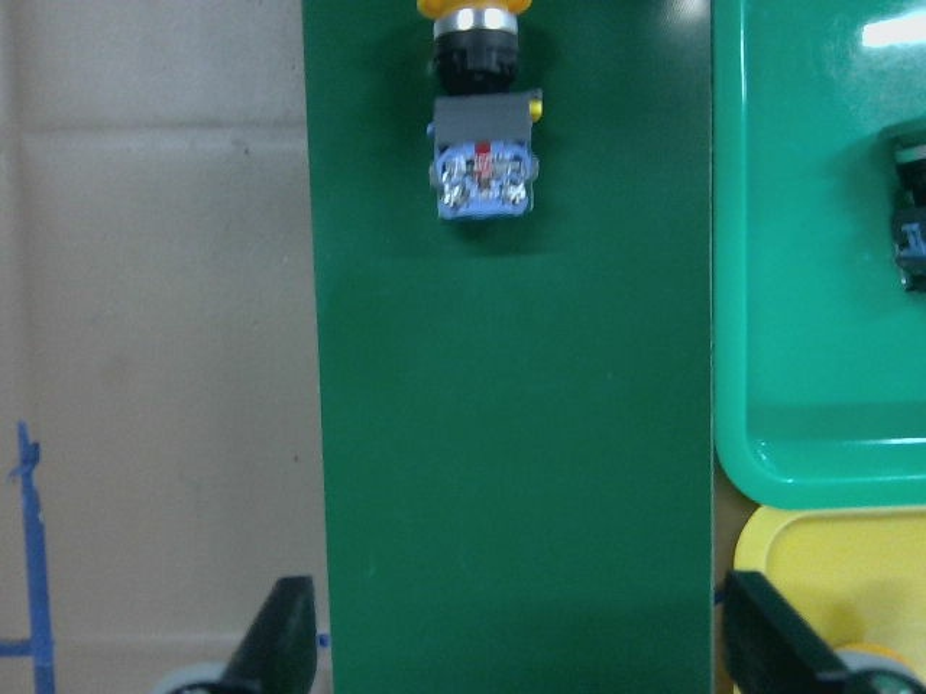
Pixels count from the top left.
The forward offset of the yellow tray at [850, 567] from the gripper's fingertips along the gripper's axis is one hundred sixty-three millimetres.
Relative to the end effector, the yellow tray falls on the right.
